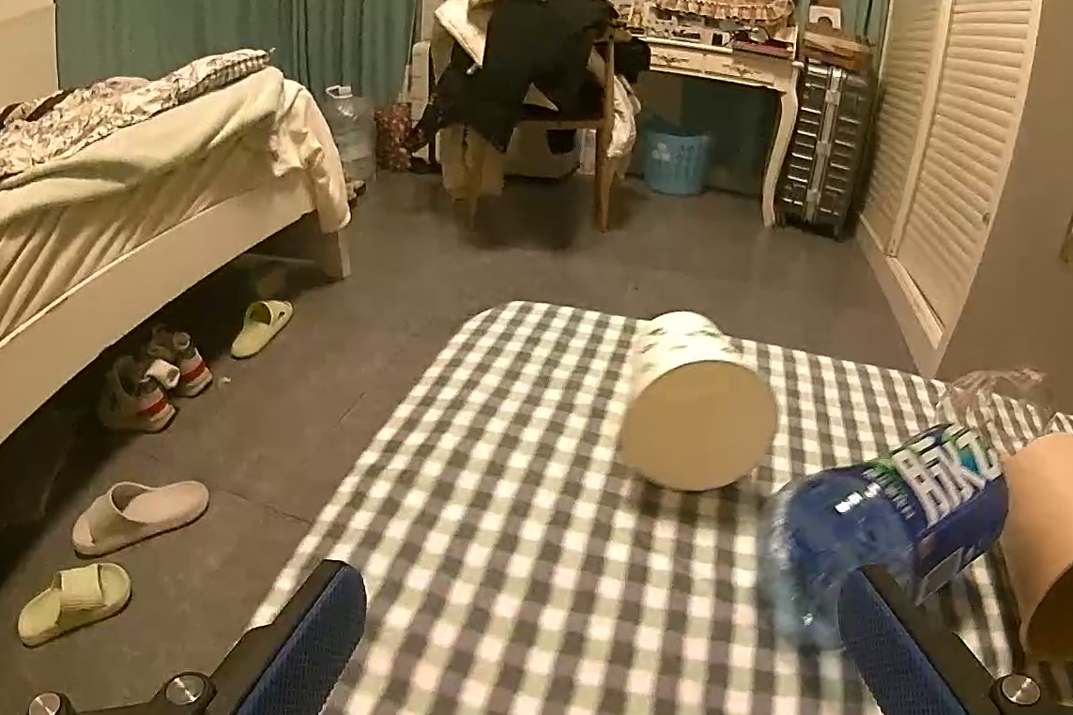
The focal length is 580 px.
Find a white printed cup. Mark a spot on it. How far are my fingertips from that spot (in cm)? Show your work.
Where the fingertips would meet: at (599, 553), depth ≈ 13.1 cm
White printed cup: at (697, 407), depth ≈ 25.2 cm
Forward = object depth - fingertip depth = 25.2 - 13.1 = 12.1 cm
Right of the fingertips ≈ 4.3 cm
Down from the fingertips ≈ -3.3 cm
Distance = √(forward² + right² + down²) = √(12.1² + 4.3² + (-3.3)²) = 13.3 cm
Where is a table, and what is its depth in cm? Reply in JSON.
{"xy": [527, 699], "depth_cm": 18.2}
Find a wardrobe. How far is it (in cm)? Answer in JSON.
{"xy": [979, 71], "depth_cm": 112.7}
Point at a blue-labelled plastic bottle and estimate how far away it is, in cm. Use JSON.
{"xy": [885, 522], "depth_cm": 18.0}
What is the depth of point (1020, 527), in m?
0.211
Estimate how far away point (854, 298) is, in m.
1.756
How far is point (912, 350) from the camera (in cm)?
145.7
